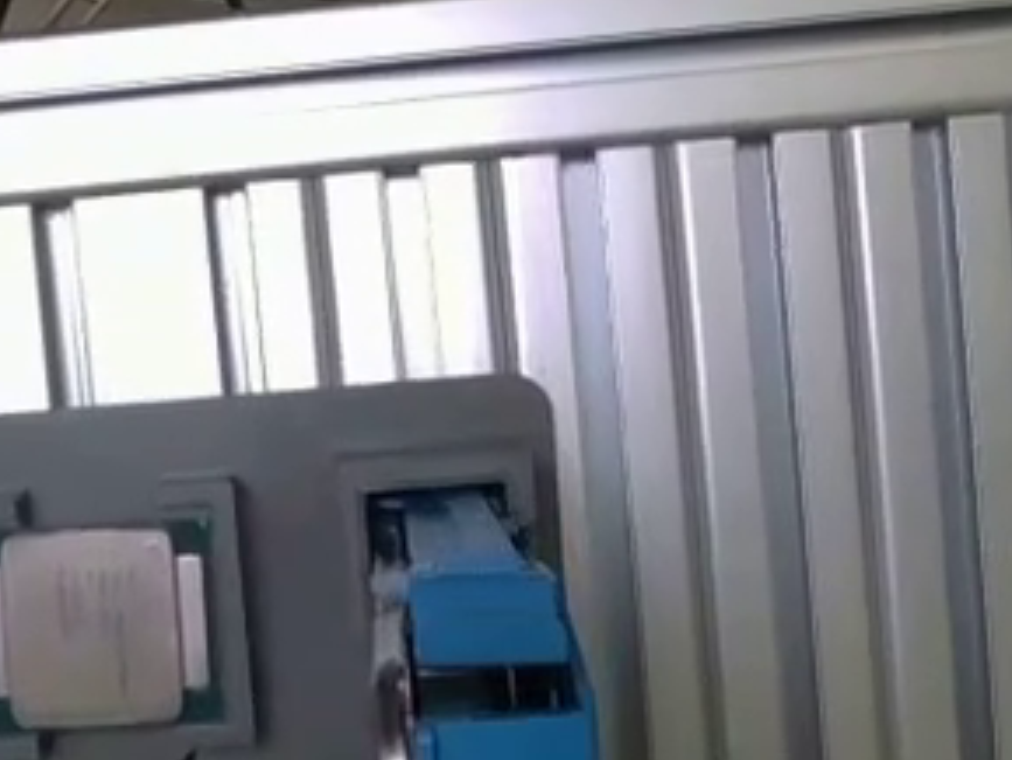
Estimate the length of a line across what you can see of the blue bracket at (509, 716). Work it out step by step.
Physical span ≈ 2.0 cm
Endpoints: (417, 726), (594, 707)
Span in pixels = sqrt((594 - 417)^2 + (726 - 707)^2) = 178 px
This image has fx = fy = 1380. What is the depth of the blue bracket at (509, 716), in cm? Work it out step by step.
Distance = focal length * physical span / span in pixels = 1380 * 2.0 / 178 = 15.5 cm
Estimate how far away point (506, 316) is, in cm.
31.1
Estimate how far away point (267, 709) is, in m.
0.305
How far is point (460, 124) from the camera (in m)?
0.308
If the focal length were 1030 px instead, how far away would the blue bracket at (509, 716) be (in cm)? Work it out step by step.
Distance = focal length * physical span / span in pixels = 1030 * 2.0 / 178 = 11.6 cm
